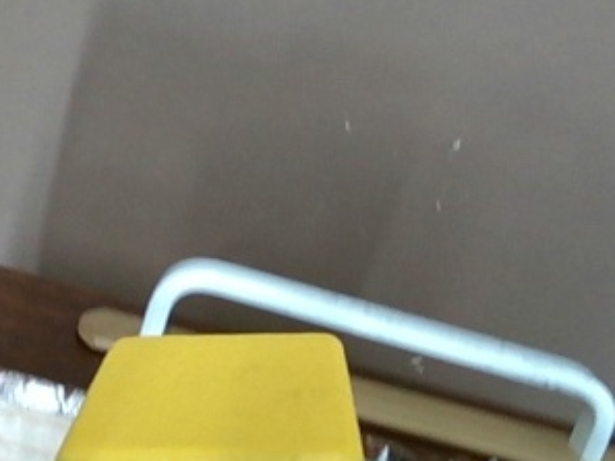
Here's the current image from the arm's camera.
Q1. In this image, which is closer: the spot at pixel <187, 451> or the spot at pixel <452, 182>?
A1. spot at pixel <187, 451>

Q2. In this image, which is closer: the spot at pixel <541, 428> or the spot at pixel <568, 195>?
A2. spot at pixel <541, 428>

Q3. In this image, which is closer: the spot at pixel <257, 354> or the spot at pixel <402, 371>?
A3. spot at pixel <257, 354>

